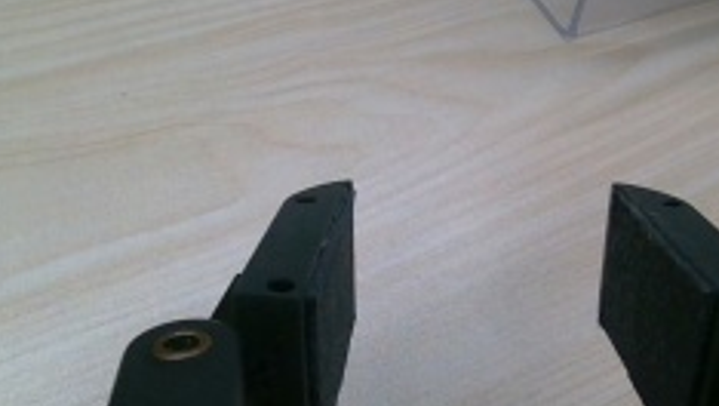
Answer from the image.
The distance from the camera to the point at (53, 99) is 18.5 centimeters.
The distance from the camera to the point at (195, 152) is 17.5 centimeters.
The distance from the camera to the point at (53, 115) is 18.2 centimeters.
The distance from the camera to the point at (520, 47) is 19.9 centimeters.
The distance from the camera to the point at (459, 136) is 17.9 centimeters.
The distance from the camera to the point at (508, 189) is 16.9 centimeters.
